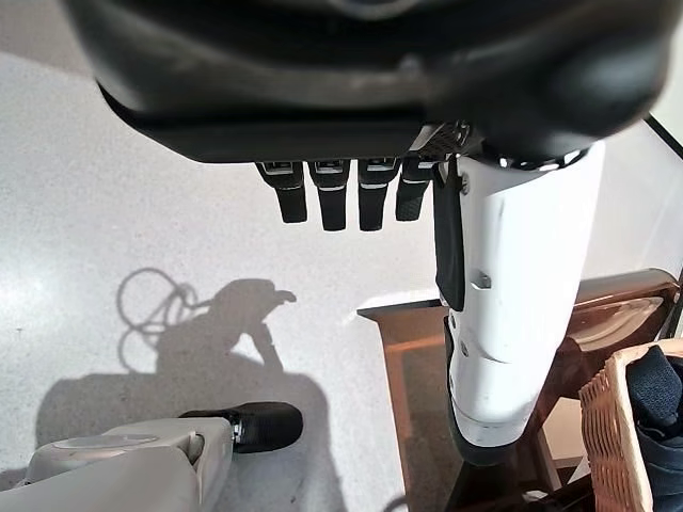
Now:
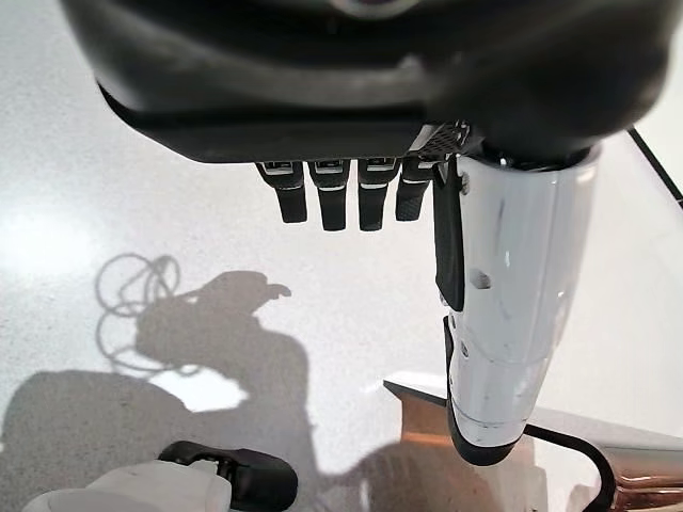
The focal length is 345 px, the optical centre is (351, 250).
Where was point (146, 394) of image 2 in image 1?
[141, 384]
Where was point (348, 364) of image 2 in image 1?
[321, 306]
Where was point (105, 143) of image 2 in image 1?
[14, 169]
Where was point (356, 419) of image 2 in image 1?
[342, 349]
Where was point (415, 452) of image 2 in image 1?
[401, 361]
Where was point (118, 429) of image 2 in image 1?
[126, 420]
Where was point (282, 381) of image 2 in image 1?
[264, 337]
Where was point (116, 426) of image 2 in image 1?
[123, 418]
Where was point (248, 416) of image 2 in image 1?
[242, 375]
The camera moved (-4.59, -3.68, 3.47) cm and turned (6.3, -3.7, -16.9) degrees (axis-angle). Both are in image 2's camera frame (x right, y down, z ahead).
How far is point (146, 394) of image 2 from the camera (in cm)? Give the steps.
Match in image 1: (141, 384)
Lens distortion: small
With the camera's turn undone = (141, 384) rotated by (-6.3, 3.7, 16.9) degrees = (128, 358)
Disparity in y = 358 - 394 = -36 px
Pixels from centre = 358 - 250 = 108 px
Depth = (focal length · move down - pixels from centre · move ahead) / disparity = (345 · (-3.68) - 108 · 3.47) / (-36) = (-1269.6 - 374.76) / (-36) = -1644.36 / (-36) = 45.7 cm
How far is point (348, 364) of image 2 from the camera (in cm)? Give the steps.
Match in image 1: (321, 306)
Lens distortion: small
With the camera's turn undone = (321, 306) rotated by (-6.3, 3.7, 16.9) degrees = (322, 337)
Disparity in y = 337 - 364 = -27 px
Pixels from centre = 337 - 250 = 87 px
Depth = (focal length · move down - pixels from centre · move ahead) / disparity = (345 · (-3.68) - 87 · 3.47) / (-27) = (-1269.6 - 301.89) / (-27) = -1571.49 / (-27) = 58.2 cm
